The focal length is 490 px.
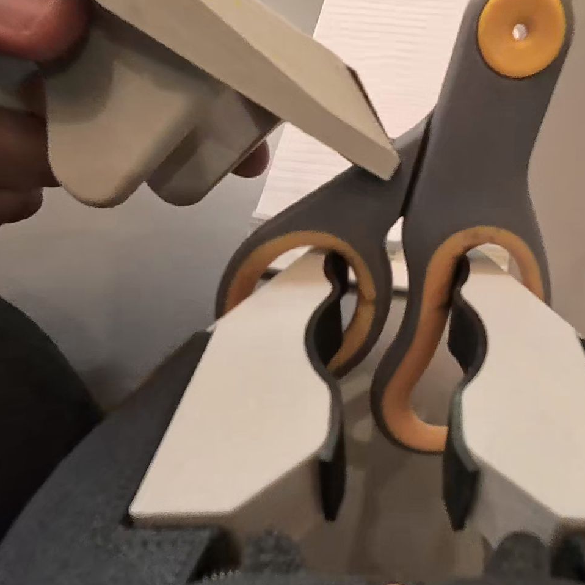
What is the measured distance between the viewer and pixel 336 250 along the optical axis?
0.385 feet

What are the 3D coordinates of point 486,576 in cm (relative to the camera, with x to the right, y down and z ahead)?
(2.3, 3.3, 5.5)

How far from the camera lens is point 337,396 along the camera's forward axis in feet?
0.266

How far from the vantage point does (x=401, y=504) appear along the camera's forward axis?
0.635 feet

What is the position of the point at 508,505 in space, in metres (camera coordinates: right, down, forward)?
(0.031, 0.030, 0.064)

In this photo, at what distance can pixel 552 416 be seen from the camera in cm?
7.0

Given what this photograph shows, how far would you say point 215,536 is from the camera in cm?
6.6

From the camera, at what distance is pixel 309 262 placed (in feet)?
0.382

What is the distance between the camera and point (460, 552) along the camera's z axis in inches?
7.15

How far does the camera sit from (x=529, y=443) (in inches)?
2.64

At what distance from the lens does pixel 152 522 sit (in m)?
0.069
